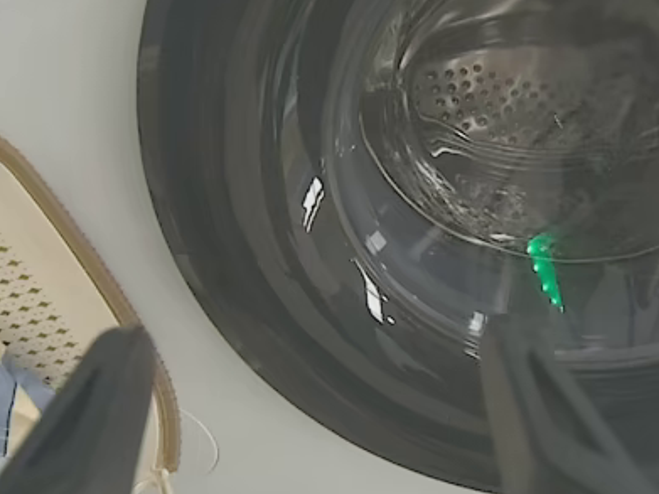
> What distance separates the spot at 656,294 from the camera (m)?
around 0.522 m
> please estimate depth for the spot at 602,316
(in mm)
around 537 mm
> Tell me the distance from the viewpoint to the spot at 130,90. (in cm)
around 46.8 cm
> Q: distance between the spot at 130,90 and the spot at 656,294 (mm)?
around 342 mm
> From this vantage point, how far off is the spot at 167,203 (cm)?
around 47.2 cm
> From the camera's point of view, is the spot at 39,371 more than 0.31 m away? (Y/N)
Y
